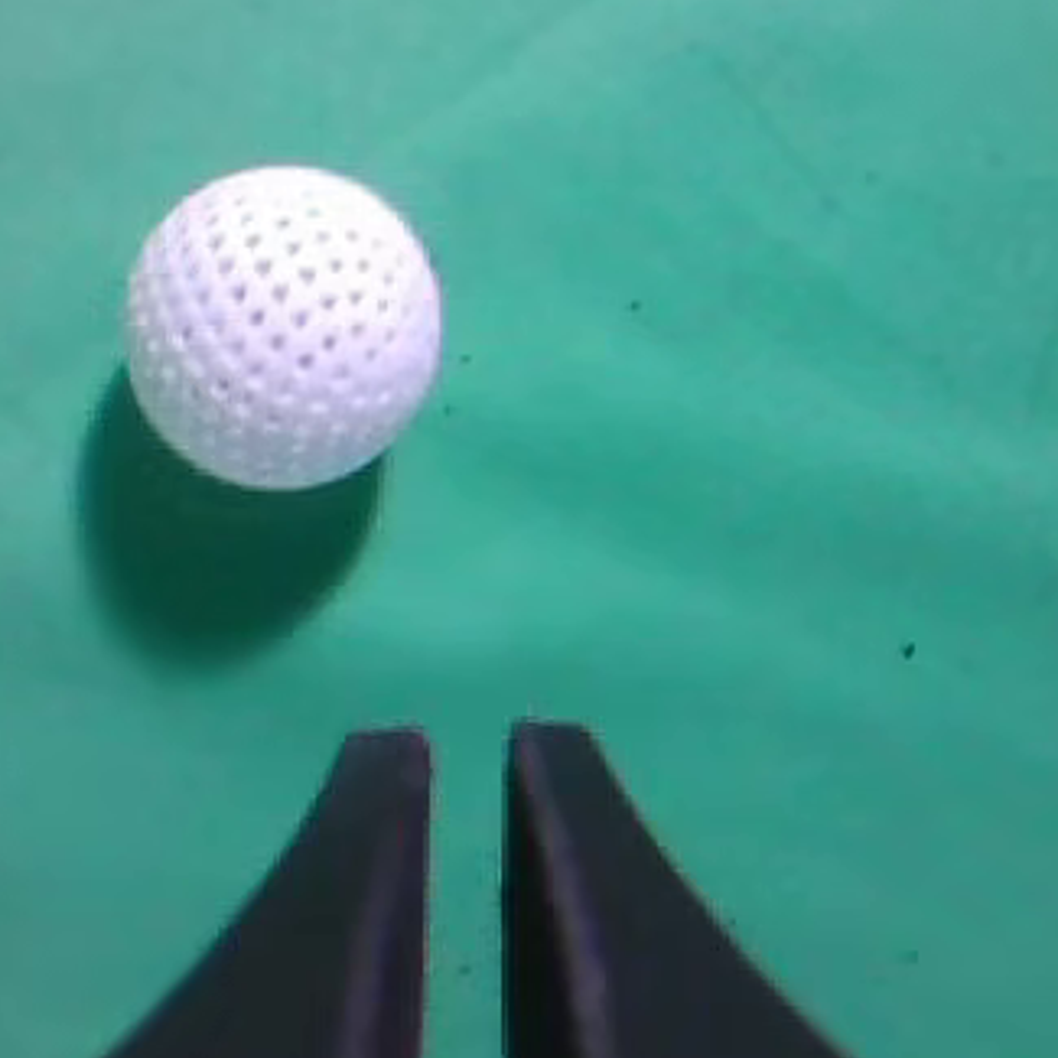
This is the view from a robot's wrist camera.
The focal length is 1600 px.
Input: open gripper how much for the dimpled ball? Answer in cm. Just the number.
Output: 3.6
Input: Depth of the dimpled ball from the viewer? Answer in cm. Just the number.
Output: 17.6
